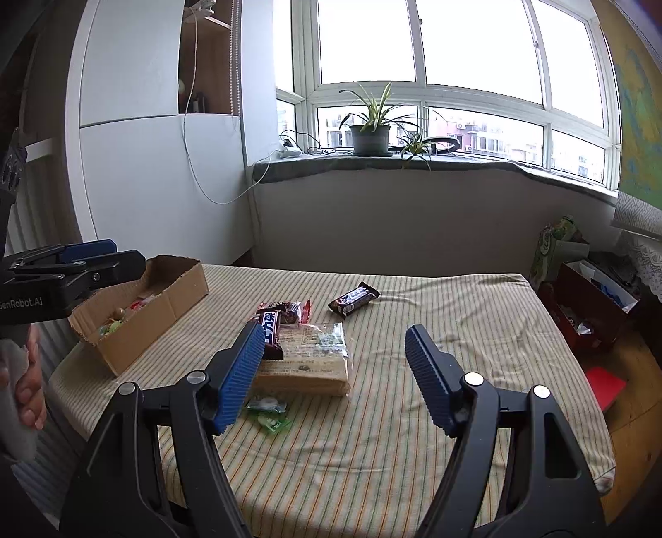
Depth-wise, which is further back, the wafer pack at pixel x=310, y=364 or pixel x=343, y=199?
Pixel x=343, y=199.

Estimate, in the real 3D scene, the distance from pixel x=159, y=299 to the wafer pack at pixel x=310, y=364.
10.0 in.

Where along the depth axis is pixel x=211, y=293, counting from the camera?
17.3 in.

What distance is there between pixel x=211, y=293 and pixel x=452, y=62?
67.4 in.

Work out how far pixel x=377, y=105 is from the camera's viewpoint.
31.1 in.

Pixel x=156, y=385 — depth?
9.3 in.

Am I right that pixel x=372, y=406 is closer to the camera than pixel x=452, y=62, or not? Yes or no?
Yes.

